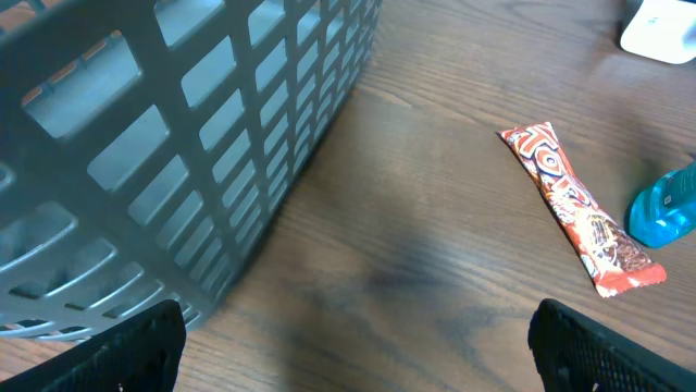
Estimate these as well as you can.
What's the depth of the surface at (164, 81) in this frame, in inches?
Roughly 4.2 inches from the viewpoint.
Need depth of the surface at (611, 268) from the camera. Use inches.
10.9 inches, roughly.
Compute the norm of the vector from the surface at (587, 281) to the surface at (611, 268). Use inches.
Just about 0.8 inches.
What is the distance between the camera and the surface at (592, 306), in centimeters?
Around 27.2 centimeters.
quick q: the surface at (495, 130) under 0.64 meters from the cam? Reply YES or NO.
YES
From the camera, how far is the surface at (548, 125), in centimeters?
About 34.2 centimeters from the camera.
